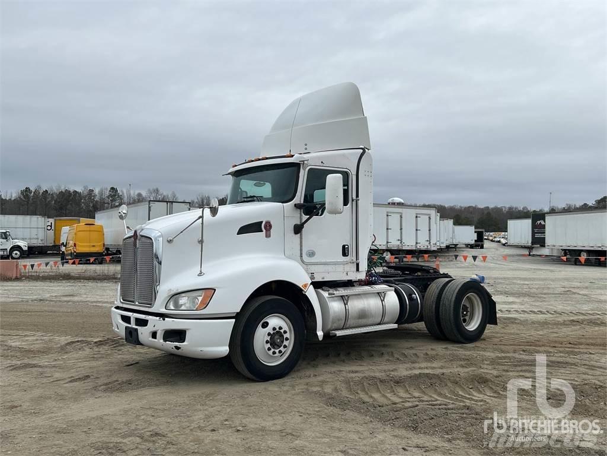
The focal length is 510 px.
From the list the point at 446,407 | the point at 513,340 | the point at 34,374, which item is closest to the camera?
the point at 446,407

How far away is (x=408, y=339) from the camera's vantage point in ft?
29.9

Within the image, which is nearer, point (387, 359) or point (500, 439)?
point (500, 439)

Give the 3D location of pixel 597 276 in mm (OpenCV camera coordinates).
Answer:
(14343, 2354, 24703)

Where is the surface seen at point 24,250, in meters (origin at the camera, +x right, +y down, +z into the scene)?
(-23.09, 1.84, 41.97)

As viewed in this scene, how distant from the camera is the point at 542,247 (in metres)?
41.5

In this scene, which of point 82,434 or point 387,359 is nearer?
point 82,434

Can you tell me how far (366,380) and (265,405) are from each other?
1.53m

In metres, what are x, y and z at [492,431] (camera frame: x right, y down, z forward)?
(1.78, 1.91, 4.77)

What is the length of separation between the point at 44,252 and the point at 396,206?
107ft

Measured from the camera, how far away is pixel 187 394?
591cm

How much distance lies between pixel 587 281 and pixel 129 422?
22157mm

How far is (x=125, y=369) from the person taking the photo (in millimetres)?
7113

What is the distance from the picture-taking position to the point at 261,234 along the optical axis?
6.86m

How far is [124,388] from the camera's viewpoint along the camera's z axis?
6.20 m

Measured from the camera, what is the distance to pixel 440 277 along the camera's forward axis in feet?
32.8

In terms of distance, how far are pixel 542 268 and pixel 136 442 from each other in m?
30.8

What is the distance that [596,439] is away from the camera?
4613mm

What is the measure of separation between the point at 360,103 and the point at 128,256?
4318mm

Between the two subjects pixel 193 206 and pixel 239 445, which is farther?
pixel 193 206

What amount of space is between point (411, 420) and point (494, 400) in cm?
121

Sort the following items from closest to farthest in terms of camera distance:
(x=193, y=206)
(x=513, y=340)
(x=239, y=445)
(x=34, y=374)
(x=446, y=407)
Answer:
(x=239, y=445), (x=446, y=407), (x=34, y=374), (x=513, y=340), (x=193, y=206)

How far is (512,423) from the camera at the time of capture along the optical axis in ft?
16.3
